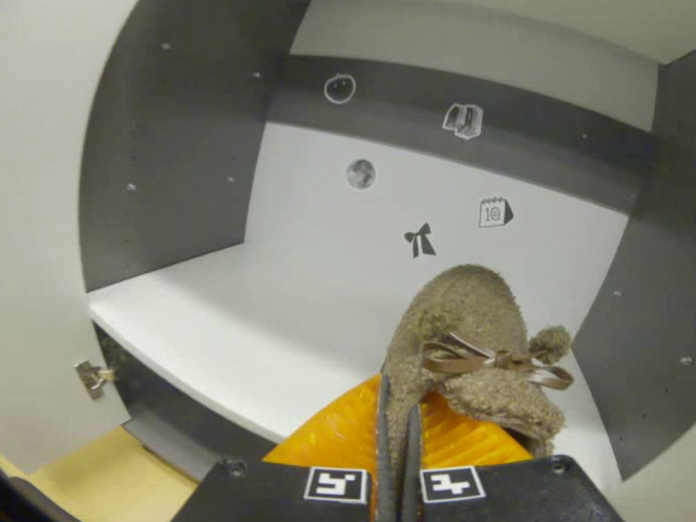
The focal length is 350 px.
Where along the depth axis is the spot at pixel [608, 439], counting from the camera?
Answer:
18.4 centimeters
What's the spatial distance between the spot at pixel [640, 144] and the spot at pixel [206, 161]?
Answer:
52.2 centimeters
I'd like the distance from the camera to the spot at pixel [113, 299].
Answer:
27.4 centimeters
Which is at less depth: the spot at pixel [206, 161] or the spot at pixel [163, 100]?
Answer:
The spot at pixel [163, 100]
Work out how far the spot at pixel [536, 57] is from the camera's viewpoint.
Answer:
27.9 centimeters
